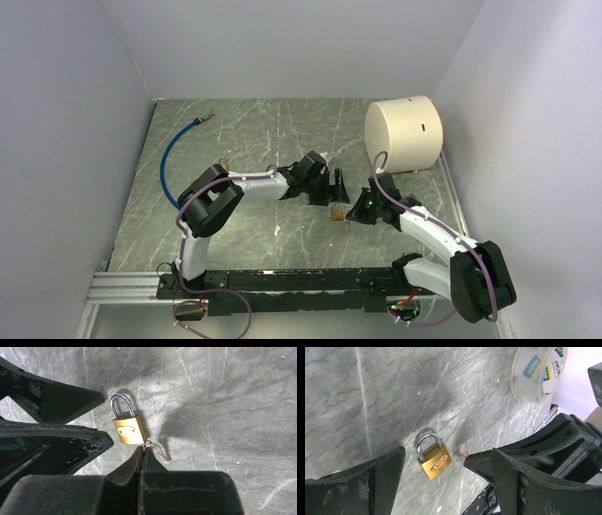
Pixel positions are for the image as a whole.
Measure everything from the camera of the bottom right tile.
What is the Euclidean distance from the gripper fingertips to the brass padlock at [434, 461], in centimeters?
Answer: about 3.5 centimetres
